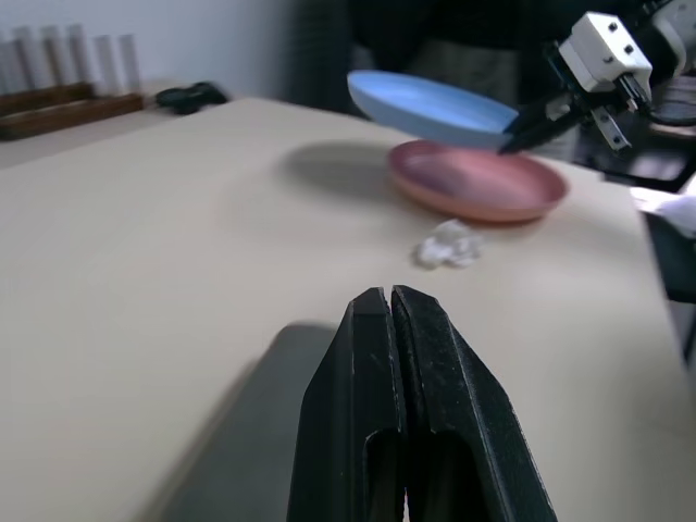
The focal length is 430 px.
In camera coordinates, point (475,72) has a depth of 83.9cm.
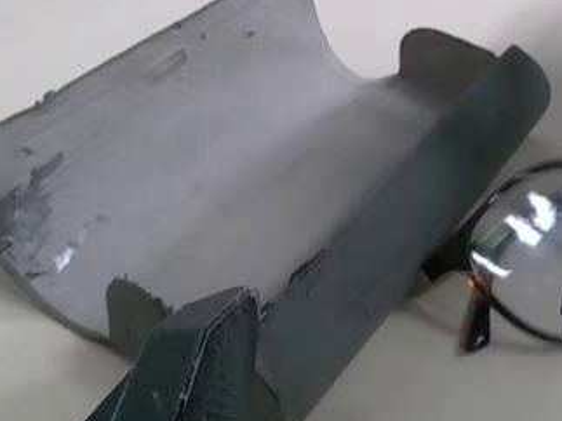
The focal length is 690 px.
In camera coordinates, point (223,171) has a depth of 23.4cm.
